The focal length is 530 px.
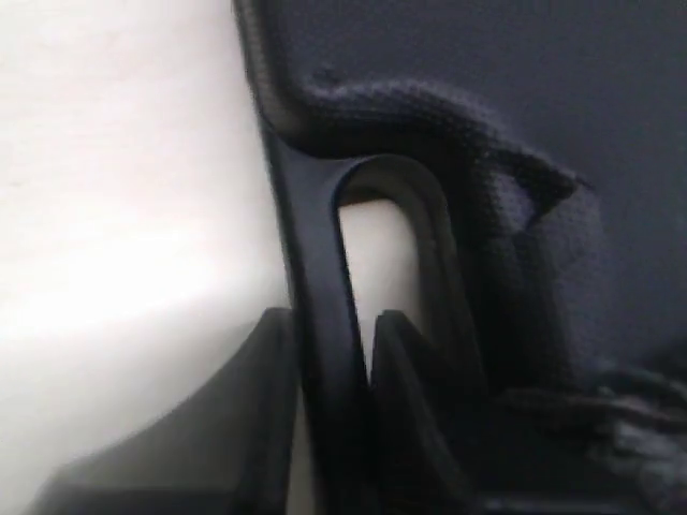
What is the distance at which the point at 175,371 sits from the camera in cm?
13.8

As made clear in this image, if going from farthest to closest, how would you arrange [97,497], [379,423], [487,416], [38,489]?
[38,489] > [379,423] > [487,416] > [97,497]

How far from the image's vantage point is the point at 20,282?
138 mm

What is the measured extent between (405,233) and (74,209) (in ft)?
0.298

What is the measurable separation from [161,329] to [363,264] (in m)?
0.057

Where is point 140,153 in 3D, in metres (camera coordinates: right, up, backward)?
(-0.056, 0.022, -0.148)

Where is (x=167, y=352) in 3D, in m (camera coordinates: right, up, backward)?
(-0.045, -0.031, -0.139)

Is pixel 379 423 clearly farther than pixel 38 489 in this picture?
No

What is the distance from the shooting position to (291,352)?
0.093m

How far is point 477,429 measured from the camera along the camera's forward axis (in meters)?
0.070

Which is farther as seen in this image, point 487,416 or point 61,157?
point 61,157

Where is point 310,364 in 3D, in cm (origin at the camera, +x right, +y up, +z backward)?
(-0.7, -2.8, -11.4)

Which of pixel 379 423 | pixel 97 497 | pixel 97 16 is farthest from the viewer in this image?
pixel 97 16

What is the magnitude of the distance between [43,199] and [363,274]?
0.290 ft

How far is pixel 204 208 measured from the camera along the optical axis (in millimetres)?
148

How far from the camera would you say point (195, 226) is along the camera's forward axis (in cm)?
14.6

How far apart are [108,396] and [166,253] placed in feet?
0.127

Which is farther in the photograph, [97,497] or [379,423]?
[379,423]

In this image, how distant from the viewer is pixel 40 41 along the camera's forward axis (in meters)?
0.151

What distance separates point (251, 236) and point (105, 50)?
0.068 meters

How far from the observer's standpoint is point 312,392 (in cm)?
11.3

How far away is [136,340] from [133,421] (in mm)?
20

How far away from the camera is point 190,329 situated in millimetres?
141
